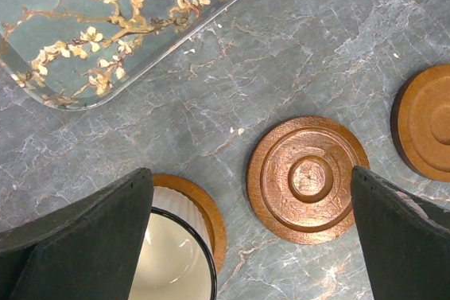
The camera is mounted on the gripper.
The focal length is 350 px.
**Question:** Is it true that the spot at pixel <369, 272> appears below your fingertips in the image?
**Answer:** yes

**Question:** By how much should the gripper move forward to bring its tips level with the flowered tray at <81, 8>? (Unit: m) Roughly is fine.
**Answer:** about 0.17 m

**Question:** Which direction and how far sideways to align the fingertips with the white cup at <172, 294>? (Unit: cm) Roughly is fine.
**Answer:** 6 cm left

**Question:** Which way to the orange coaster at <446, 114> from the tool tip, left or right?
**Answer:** right

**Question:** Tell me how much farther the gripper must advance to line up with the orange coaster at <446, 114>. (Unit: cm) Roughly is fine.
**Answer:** about 13 cm

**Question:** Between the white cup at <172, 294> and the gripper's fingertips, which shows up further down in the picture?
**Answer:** the white cup at <172, 294>

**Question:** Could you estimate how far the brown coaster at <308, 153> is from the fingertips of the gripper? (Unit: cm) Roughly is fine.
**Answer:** about 15 cm

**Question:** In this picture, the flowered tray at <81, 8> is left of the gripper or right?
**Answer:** left

